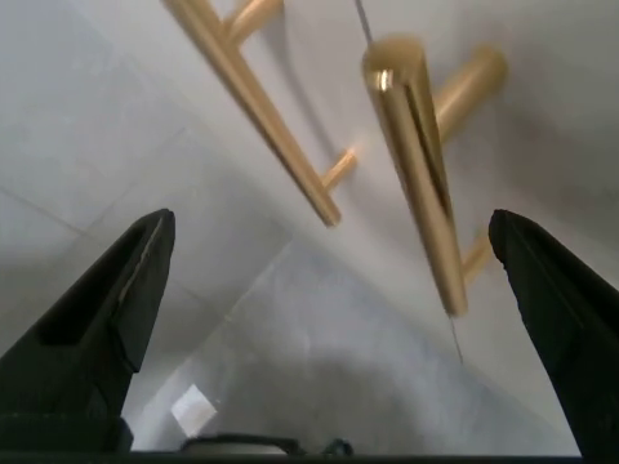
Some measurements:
[request] Distance of the spot at pixel (99, 221) from the lens? A rough figure will do.
[reply] 63 centimetres
[request] So which is further, the spot at pixel (96, 163) or the spot at pixel (439, 377)?
[reply] the spot at pixel (439, 377)
[request] Estimate how far from the lens the spot at pixel (70, 272) is. A rough figure will do.
[reply] 65 centimetres
[request] What is the depth value of the spot at pixel (375, 411)? A rough figure will do.
[reply] 70 centimetres
[request] Give the depth of the spot at pixel (338, 425) relative to the camera. A rough figure will do.
[reply] 72 centimetres
